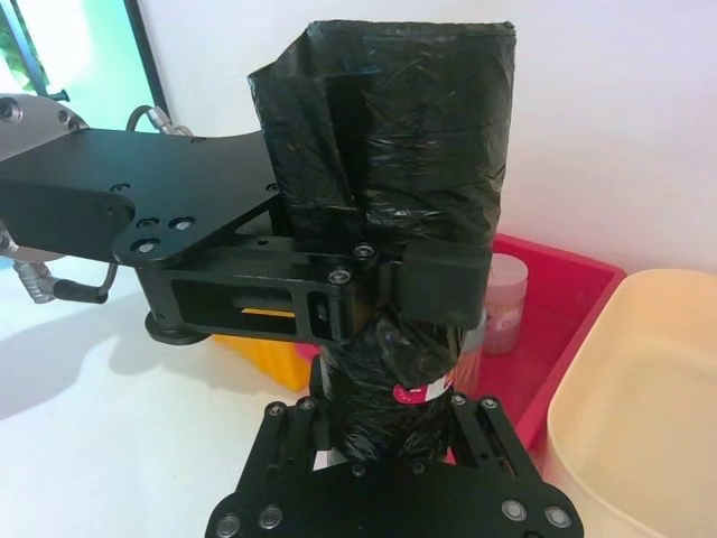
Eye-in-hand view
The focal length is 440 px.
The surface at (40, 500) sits 32.4 centimeters from the camera.
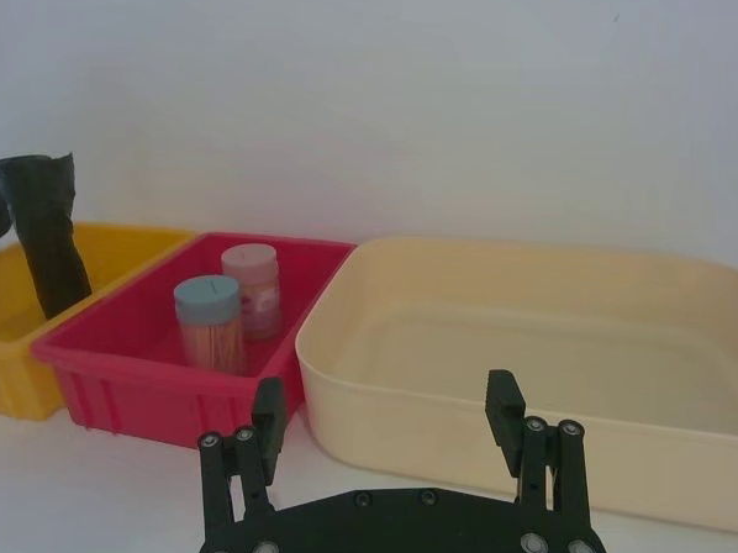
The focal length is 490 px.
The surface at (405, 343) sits 45.6 centimeters from the camera.
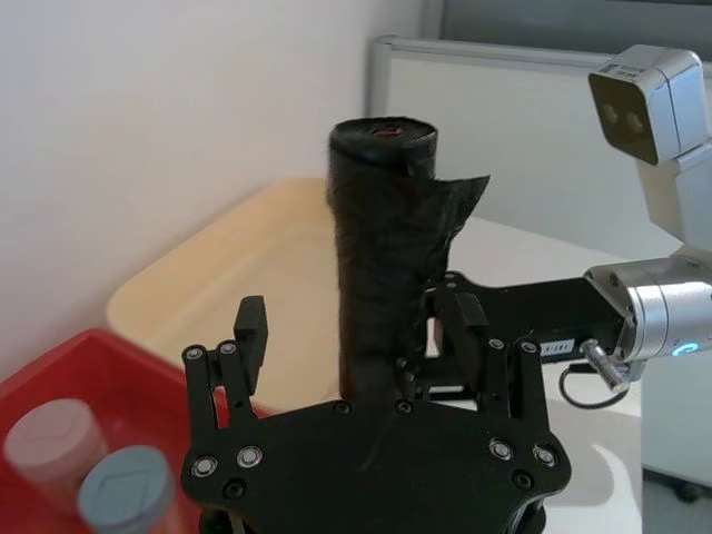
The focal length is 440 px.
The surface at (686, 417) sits 105.7 centimeters from the camera.
